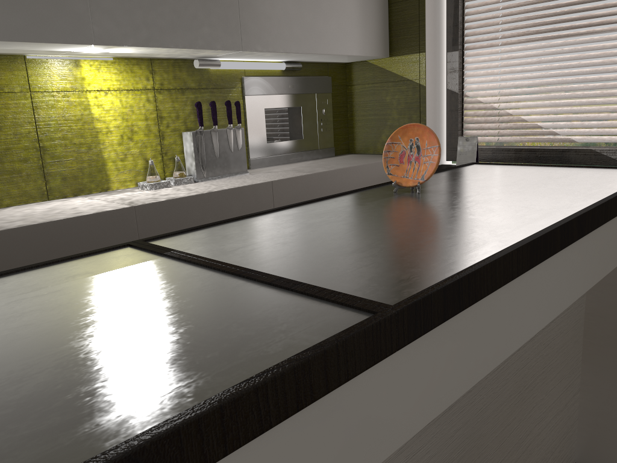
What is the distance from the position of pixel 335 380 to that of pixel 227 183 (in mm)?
1794

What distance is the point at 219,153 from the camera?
2.47 m

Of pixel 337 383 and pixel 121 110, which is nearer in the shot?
pixel 337 383

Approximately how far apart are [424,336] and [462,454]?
76 centimetres

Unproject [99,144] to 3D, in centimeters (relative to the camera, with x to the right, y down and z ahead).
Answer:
(-87, -36, 221)

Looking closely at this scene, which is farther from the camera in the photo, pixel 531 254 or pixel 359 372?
pixel 531 254

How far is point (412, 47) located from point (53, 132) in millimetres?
1866

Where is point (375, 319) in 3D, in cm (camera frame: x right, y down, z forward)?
(8, 10, 63)

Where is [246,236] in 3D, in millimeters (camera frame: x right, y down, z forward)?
(-128, 11, 1109)

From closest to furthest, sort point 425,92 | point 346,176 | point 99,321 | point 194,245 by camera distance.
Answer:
point 99,321
point 194,245
point 346,176
point 425,92

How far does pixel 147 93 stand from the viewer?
2339 mm

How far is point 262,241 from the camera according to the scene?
1.06 metres

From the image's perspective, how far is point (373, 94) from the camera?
314 cm

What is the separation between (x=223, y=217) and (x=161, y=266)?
122 cm

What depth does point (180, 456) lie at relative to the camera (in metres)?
0.45

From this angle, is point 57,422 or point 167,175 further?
point 167,175

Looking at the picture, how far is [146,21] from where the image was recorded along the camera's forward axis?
6.38 ft

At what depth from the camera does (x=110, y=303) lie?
0.75 metres

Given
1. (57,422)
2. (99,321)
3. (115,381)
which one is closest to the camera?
(57,422)

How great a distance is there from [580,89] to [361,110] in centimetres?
119

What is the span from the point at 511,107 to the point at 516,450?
71.7 inches

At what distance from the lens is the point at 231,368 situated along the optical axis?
54 cm

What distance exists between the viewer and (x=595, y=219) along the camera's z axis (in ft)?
3.89
